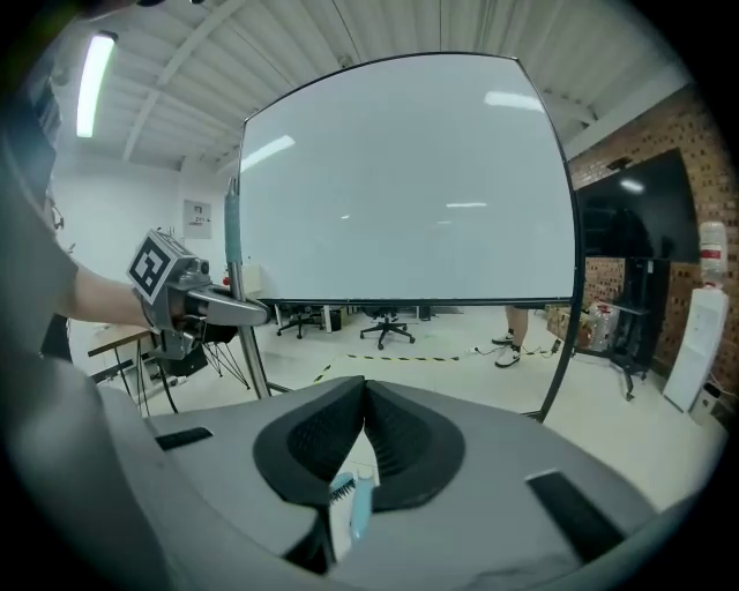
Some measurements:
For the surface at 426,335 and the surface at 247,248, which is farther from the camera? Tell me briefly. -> I think the surface at 426,335.
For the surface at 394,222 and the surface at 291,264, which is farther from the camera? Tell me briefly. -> I think the surface at 291,264.
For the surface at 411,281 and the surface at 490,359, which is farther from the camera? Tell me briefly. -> I think the surface at 490,359.
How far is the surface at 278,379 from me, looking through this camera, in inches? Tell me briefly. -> Approximately 54.4 inches.
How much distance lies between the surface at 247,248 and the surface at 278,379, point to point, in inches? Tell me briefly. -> Roughly 49.3 inches in a straight line.
